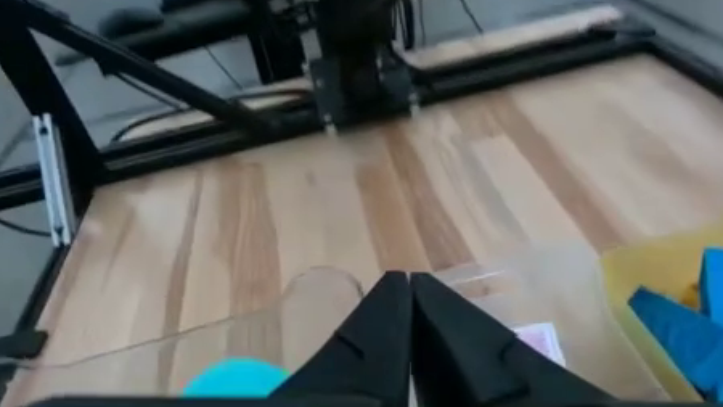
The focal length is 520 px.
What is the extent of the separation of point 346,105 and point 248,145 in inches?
5.43

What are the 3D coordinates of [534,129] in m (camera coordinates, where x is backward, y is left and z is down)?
(-0.583, -0.193, -0.083)

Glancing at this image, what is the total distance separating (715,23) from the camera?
260.8cm

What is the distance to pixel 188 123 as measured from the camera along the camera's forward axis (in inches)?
30.16

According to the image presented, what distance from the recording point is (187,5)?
1.068 m

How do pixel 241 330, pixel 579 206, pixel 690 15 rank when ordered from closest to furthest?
pixel 241 330 < pixel 579 206 < pixel 690 15

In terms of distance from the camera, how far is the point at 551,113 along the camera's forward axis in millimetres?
601

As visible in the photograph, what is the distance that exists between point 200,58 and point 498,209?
787 mm

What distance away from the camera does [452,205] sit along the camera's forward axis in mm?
506

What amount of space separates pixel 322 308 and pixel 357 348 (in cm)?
36.7

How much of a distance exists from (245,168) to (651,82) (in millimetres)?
495

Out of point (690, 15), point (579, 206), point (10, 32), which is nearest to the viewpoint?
point (579, 206)

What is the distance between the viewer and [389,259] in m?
0.463

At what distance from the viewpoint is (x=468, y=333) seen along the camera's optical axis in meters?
0.076

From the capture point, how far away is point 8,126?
287.4cm

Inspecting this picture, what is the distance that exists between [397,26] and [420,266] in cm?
31.6

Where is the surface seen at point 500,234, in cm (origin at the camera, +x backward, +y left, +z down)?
(-46.2, -12.3, 2.7)

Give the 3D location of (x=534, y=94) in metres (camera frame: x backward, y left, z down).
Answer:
(-0.644, -0.213, -0.135)

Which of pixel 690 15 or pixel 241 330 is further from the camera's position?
pixel 690 15

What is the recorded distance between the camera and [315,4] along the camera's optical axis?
1.417 feet

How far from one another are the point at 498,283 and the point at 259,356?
197mm

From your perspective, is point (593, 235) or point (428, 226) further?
point (428, 226)

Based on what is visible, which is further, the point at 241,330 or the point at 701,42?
the point at 701,42
